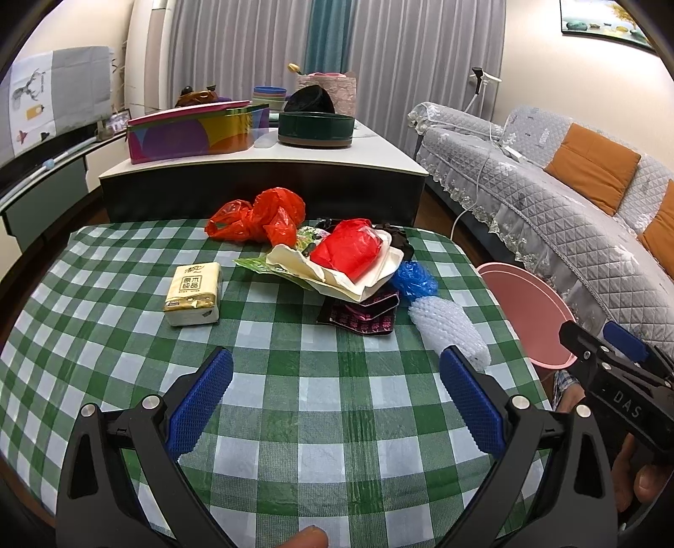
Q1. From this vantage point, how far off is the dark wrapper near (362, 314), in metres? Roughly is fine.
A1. 0.24 m

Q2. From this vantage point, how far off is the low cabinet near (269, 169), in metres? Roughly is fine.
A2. 0.35 m

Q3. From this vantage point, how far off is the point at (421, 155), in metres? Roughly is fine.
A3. 1.53 m

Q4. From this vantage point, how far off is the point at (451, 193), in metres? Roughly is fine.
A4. 1.18 m

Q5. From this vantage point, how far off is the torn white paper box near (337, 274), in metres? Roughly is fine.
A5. 0.23 m

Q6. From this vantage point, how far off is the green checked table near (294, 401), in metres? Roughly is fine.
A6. 0.18 m

